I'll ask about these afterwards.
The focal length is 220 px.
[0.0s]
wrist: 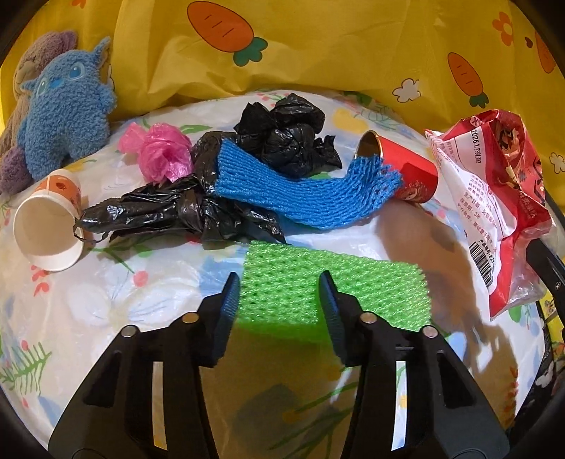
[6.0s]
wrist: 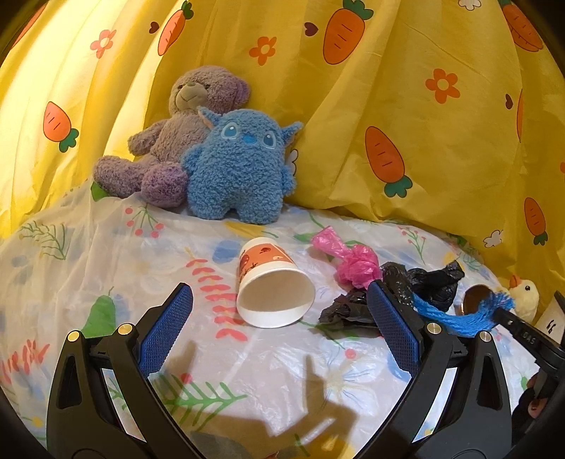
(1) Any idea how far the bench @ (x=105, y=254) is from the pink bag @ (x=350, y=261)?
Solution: 30.3 centimetres.
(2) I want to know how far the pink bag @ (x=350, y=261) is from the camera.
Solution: 25.5 centimetres.
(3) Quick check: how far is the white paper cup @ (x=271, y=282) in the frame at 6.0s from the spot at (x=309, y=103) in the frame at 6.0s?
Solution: 35.6 centimetres.
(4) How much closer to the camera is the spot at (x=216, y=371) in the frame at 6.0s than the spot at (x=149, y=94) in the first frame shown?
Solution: 9.2 centimetres.
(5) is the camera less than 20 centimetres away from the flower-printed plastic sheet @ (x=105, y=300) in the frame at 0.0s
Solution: Yep.
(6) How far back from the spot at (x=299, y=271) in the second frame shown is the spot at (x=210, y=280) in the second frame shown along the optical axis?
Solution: 5.6 centimetres.
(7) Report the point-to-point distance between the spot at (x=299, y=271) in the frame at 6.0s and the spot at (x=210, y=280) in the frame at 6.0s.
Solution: 11.4 centimetres.
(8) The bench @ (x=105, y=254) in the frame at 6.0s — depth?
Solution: 19.4 centimetres.
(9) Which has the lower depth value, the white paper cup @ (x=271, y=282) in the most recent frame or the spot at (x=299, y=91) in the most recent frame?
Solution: The white paper cup @ (x=271, y=282) in the most recent frame.
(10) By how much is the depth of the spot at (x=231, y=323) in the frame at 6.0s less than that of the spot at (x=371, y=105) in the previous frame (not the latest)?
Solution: 17.9 centimetres.
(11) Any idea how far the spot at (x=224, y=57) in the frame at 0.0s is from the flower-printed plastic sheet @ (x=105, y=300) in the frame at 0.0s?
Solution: 38.9 centimetres.
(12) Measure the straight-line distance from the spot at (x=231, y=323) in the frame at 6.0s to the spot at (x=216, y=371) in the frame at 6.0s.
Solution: 5.4 centimetres.
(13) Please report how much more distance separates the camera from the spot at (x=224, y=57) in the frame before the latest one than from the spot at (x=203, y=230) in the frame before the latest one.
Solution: 15.0 centimetres.
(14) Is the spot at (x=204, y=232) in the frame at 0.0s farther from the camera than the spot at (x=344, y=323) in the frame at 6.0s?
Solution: Nope.
